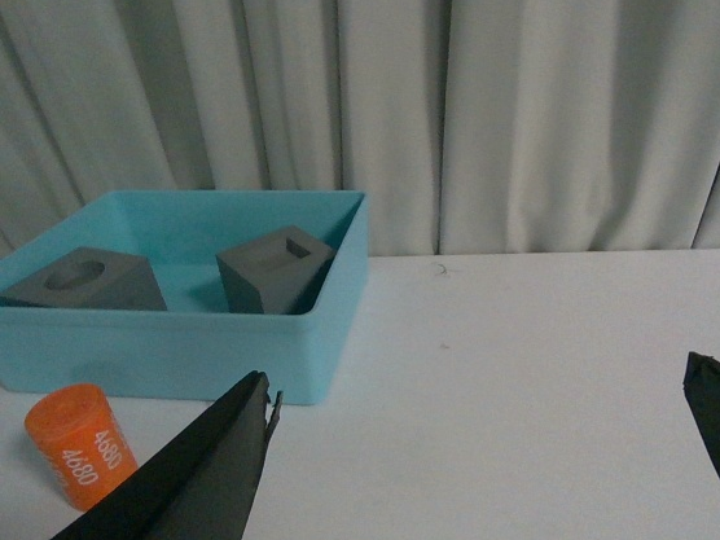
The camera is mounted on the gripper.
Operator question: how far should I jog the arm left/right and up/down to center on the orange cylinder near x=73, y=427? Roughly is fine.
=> Left by 0.23 metres, down by 0.19 metres
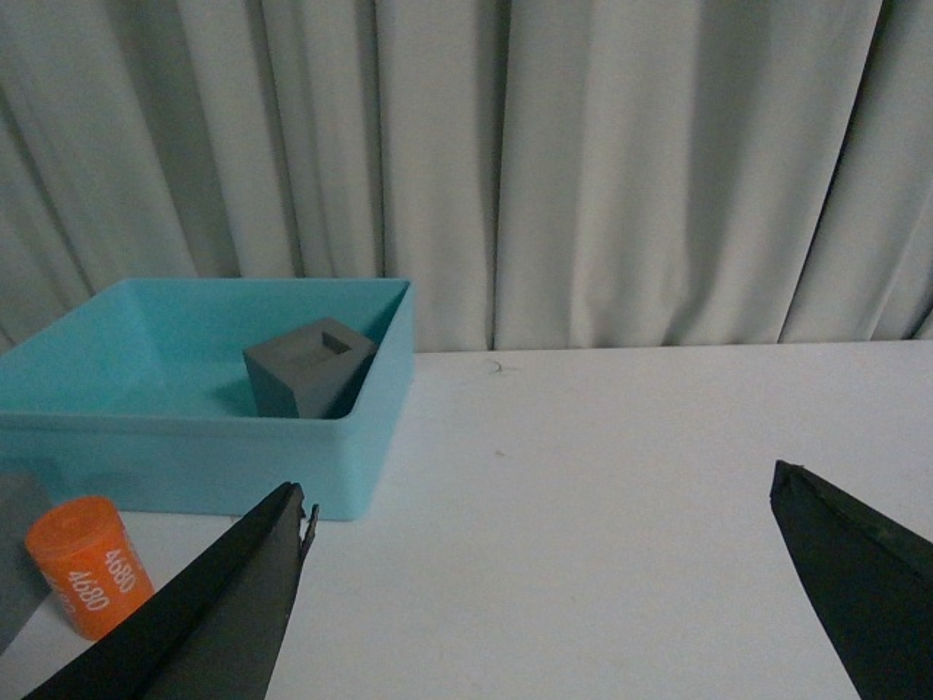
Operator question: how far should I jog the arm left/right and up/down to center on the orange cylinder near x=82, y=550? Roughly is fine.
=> Left by 0.23 metres, down by 0.19 metres
